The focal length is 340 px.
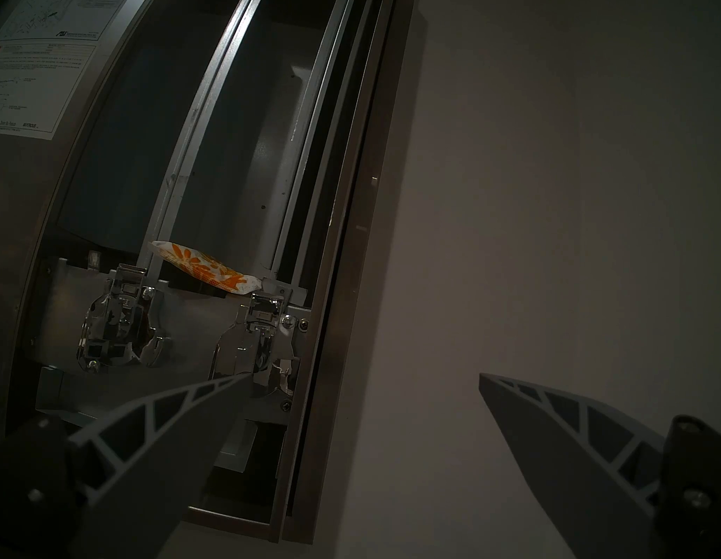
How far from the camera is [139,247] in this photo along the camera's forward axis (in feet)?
1.06

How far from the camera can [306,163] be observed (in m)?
0.34

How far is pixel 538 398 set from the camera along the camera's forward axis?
0.08 meters

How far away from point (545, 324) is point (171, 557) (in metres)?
0.46

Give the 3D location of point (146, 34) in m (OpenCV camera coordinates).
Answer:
(-0.249, -0.285, 0.339)

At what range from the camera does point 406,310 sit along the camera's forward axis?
0.35 meters

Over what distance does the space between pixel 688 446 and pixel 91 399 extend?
38.2 centimetres

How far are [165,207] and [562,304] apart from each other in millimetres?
428

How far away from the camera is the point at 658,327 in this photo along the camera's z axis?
0.30 m

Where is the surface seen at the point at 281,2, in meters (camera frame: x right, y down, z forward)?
(-0.113, -0.396, 0.439)

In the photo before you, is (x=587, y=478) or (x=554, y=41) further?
(x=554, y=41)

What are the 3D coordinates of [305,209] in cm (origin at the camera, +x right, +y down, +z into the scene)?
(-5.4, -6.8, 33.0)

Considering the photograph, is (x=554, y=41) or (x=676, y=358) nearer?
(x=676, y=358)

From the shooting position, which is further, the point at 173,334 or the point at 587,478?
the point at 173,334

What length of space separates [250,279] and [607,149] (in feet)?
1.43

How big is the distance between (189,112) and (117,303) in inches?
8.19

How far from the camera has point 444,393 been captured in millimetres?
335

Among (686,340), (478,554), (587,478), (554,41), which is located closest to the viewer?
(587,478)

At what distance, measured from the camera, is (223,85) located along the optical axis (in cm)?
34.7

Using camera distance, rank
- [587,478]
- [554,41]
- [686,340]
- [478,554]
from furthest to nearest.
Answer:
[554,41] > [478,554] > [686,340] > [587,478]

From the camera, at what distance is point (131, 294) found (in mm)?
279

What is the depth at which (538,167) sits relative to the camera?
394 mm

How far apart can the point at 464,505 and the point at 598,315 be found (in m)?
0.25
